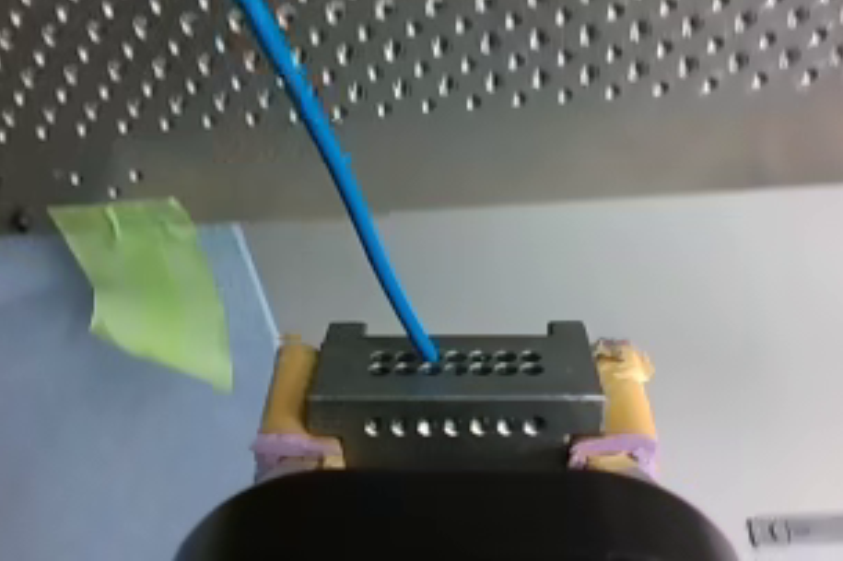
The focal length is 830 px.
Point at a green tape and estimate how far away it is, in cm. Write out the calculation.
Location: (158, 316)
Opposite edges: (93, 316), (210, 274)
Apparent size = √((210 − 93)² + (316 − 274)²) = 124 px
Actual size ≈ 7.2 cm
Depth = focal length × actual size / apparent size = 830 × 7.2 / 124 = 48.2 cm
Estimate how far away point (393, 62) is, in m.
0.348
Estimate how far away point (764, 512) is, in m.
0.675
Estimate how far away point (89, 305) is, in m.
0.490
